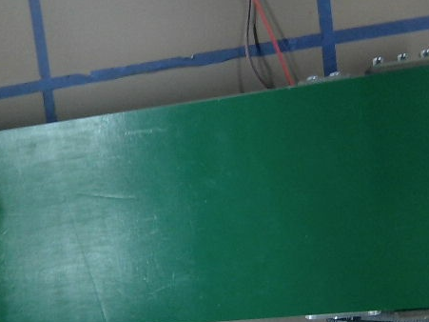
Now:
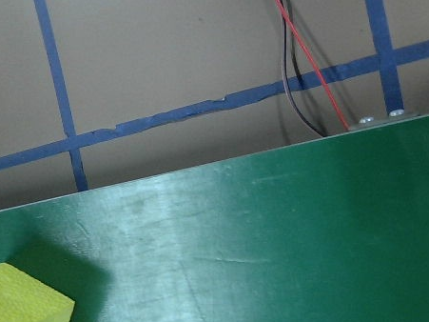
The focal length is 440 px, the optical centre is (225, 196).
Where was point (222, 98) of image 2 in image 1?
[190, 56]
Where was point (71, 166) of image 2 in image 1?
[43, 104]
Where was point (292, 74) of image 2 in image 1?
[252, 42]
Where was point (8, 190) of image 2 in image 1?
out of view
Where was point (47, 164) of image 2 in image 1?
[19, 102]
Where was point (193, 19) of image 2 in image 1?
out of view
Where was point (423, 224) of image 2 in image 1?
[348, 158]
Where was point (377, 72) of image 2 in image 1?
[319, 47]
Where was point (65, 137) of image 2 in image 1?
[39, 79]
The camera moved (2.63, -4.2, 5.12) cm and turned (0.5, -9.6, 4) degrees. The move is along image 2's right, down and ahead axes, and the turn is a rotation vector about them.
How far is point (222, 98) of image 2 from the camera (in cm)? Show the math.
In image 1: (190, 56)
Lens distortion: small
With the camera's turn undone = (190, 56) rotated by (-0.5, 9.6, -4) degrees = (254, 61)
Parallax in y = 61 - 98 = -37 px
Pixels from centre = 61 - 196 = -135 px
Depth = (focal length * move down - pixels from centre * move ahead) / parallax = (440 * (-4.2) - (-135) * 5.12) / (-37) = (-1848 - (-691.2)) / (-37) = -1156.8 / (-37) = 31.3 cm
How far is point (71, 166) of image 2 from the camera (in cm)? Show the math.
In image 1: (43, 104)
Lens distortion: small
With the camera's turn undone = (43, 104) rotated by (-0.5, 9.6, -4) degrees = (119, 122)
Parallax in x = 119 - 71 = 48 px
Pixels from centre = 119 - 225 = -106 px
Depth = (focal length * move right - pixels from centre * move ahead) / parallax = (440 * 2.63 - (-106) * 5.12) / 48 = (1157.2 - (-542.72)) / 48 = 1699.92 / 48 = 35.4 cm
